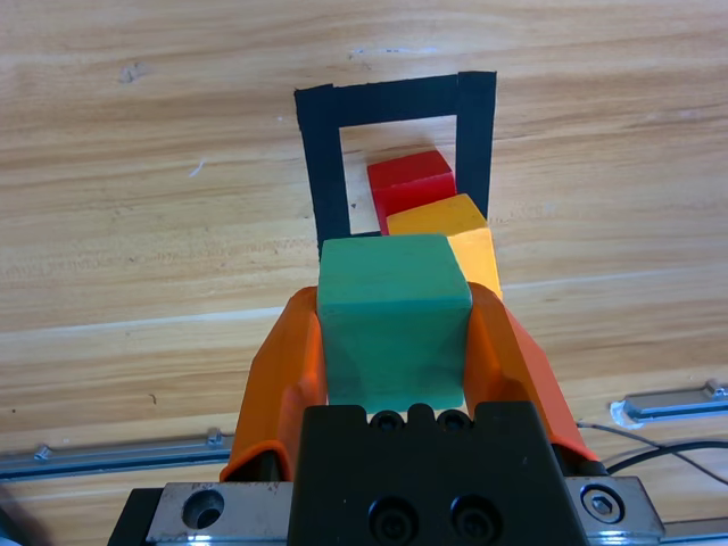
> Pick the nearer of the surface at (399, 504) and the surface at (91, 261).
The surface at (399, 504)
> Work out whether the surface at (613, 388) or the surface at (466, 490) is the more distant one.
The surface at (613, 388)
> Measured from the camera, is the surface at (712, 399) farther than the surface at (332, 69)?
Yes
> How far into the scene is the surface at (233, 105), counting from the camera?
22.8 centimeters
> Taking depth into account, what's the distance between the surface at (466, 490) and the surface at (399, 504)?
1.0 centimeters
